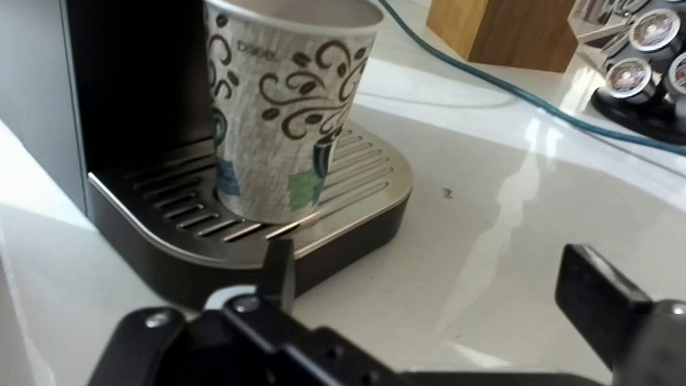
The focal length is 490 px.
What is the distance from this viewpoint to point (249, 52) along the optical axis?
0.687ft

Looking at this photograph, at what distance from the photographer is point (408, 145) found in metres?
0.477

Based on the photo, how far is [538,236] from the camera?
1.285ft

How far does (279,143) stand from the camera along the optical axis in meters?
0.236

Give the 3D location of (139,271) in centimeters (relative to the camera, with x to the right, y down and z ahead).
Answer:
(-11.2, 4.3, 26.7)

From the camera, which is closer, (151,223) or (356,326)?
(151,223)

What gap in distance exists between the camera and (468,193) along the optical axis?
1.396 ft

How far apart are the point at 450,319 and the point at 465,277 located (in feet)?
0.144

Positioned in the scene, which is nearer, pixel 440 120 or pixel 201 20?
pixel 201 20

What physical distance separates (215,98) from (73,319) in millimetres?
131

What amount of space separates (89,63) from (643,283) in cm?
39.1

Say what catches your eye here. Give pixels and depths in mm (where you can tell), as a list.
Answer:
- cable (496, 80)
- pod carousel (654, 56): 603 mm
- cup (288, 103): 222 mm
- slotted tray (361, 211): 301 mm

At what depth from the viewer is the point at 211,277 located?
24.3 cm

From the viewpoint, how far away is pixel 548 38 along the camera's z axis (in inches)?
29.38

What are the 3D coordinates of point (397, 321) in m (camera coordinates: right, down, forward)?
(0.031, 0.075, 0.287)

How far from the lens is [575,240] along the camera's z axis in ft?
1.302

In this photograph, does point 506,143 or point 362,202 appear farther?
point 506,143
